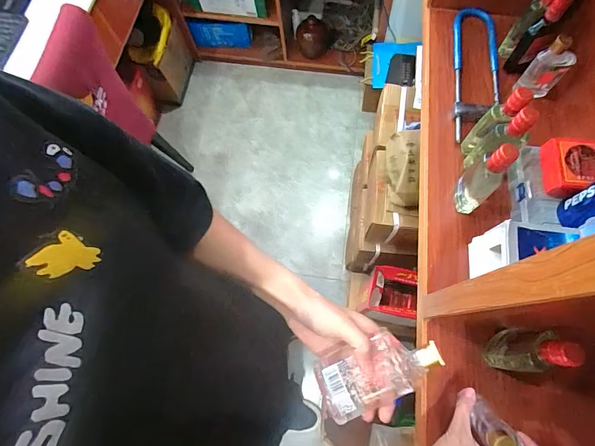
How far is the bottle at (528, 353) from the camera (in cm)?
44.0
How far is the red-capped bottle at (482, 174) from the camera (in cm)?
52.1
